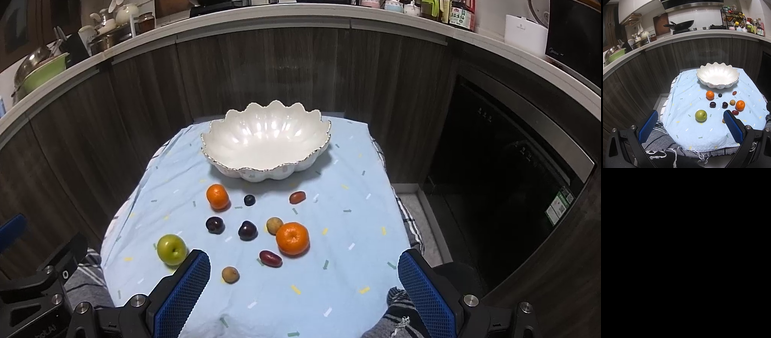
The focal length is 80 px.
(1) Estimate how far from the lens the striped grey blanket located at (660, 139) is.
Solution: 0.207m
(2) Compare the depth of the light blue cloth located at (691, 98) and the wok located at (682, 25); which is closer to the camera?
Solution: the light blue cloth
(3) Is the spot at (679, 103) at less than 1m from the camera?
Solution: yes
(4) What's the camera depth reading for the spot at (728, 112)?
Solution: 0.090m
